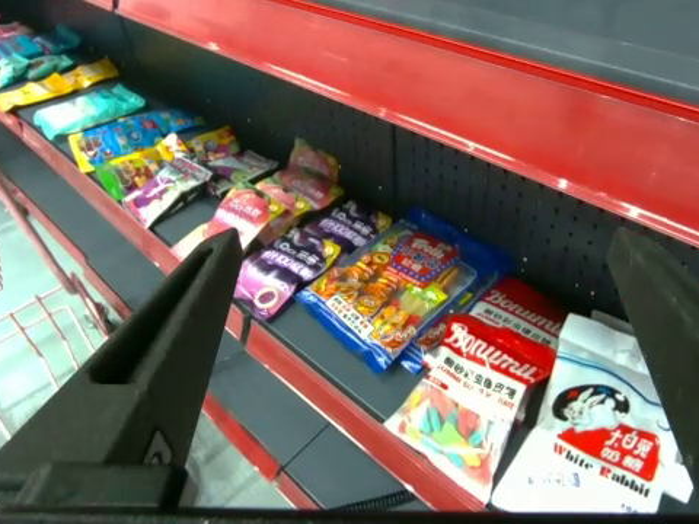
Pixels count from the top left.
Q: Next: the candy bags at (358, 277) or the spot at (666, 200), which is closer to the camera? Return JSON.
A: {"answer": "spot at (666, 200)"}
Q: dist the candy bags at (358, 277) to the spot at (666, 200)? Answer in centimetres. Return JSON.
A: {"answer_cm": 49.0}
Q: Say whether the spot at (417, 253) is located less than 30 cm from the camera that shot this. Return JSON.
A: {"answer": false}
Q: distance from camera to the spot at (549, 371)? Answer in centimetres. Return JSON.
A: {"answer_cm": 48.4}
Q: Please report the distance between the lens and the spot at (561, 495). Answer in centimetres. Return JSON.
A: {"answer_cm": 42.7}
